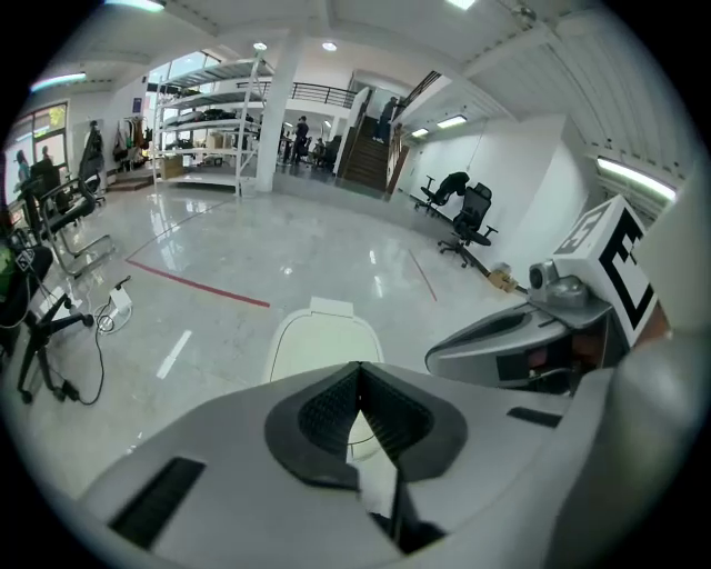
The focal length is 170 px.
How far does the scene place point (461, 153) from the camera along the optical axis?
293.7 centimetres

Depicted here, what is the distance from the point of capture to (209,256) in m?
0.91

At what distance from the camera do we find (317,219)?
1.86m

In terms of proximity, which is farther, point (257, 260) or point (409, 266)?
point (409, 266)

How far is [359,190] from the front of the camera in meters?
2.76

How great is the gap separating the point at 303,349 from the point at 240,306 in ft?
2.12

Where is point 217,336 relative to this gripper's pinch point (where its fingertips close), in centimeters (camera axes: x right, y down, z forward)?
(-59.2, 16.8, 46.6)

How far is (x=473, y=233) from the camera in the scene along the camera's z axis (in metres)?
2.00

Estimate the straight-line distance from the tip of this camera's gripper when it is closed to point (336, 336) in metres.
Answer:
0.22

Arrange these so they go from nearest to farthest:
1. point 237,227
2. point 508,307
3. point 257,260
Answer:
point 257,260, point 237,227, point 508,307

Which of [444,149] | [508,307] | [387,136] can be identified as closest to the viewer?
[508,307]

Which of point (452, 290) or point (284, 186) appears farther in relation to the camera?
point (284, 186)

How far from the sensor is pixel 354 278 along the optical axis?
1.17 m

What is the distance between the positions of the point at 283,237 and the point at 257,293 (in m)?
0.70

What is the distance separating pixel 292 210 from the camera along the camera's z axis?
1885 millimetres

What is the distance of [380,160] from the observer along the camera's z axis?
13.264 ft

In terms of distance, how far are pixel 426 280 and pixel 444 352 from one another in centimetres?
148.0

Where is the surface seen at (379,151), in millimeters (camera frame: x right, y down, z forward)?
(688, -3781, 4036)

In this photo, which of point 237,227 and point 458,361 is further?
point 237,227

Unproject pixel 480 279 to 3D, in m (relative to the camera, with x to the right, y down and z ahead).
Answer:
(1.755, -0.062, 2.035)

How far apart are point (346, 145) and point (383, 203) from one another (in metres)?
2.17

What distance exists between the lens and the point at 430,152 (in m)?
4.30

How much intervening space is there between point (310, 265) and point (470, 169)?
12.688 ft

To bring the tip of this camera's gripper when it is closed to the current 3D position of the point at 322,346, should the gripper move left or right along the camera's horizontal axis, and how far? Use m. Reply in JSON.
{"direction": "left", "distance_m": 0.069}

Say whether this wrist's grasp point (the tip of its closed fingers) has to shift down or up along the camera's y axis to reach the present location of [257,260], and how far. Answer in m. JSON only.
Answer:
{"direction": "up", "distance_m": 0.208}

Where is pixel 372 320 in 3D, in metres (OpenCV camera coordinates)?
(0.097, 0.205, 0.917)

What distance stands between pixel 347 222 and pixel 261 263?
132.2 cm
